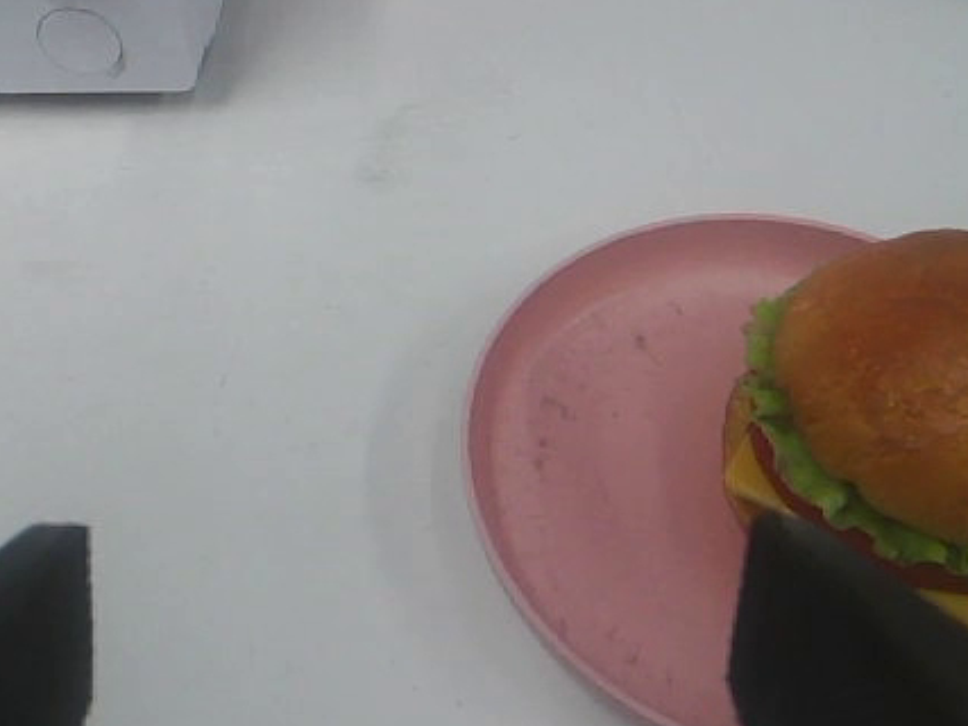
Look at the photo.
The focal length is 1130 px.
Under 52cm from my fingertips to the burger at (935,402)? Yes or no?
Yes.

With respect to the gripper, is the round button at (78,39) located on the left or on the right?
left

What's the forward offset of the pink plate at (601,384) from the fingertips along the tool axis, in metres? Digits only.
0.279

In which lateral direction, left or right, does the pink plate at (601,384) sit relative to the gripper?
right

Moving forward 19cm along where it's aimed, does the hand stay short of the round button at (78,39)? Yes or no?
Yes.

